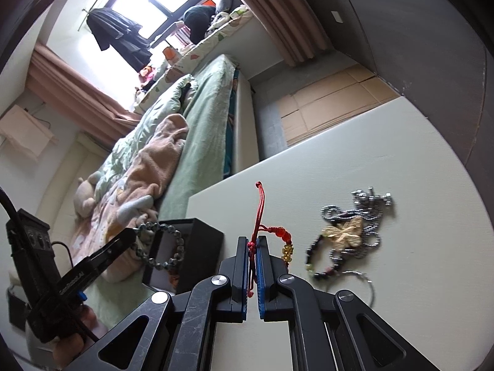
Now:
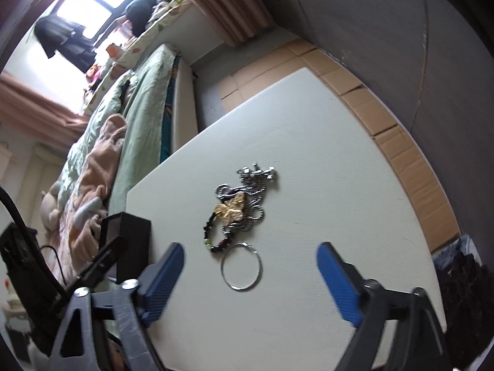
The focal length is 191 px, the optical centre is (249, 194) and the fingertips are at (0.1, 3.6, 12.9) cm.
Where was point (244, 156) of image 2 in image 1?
[349, 178]
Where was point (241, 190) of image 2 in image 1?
[357, 213]
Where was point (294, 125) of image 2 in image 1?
[404, 153]
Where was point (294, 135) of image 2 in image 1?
[406, 164]
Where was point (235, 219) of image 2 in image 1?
[351, 245]
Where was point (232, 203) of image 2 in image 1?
[349, 227]
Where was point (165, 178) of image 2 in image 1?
[244, 189]
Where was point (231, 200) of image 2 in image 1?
[347, 223]
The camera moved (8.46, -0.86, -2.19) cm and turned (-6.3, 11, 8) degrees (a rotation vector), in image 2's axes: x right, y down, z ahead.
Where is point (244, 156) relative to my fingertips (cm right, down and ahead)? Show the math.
Same point in image 1: (349, 178)
Lens distortion: too large to triangulate
Depth by eye: about 23.4 cm
Right of the camera = (x - centre x) * depth / focal length = (244 - 249) * 23.4 / 191 = -0.6 cm
Down from the camera = (y - centre y) * depth / focal length = (156 - 194) * 23.4 / 191 = -4.7 cm
From the fingertips = (right, down, depth) - fingertips = (-0.6, -4.7, 23.4) - (0.1, 3.6, 12.9) = (-0.7, -8.3, 10.5) cm
If I closed now, would that point be between the fingertips? no
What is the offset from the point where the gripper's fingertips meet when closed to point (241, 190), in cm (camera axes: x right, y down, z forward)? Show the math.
Same point in image 1: (357, 213)
Lens distortion: too large to triangulate
Depth by eye: about 21.4 cm
Right of the camera = (x - centre x) * depth / focal length = (241 - 249) * 21.4 / 191 = -0.9 cm
Down from the camera = (y - centre y) * depth / focal length = (190 - 194) * 21.4 / 191 = -0.4 cm
From the fingertips = (right, down, depth) - fingertips = (-0.9, -0.4, 21.4) - (0.1, 3.6, 12.9) = (-1.0, -4.0, 8.5) cm
If I closed now, would that point be between the fingertips? no
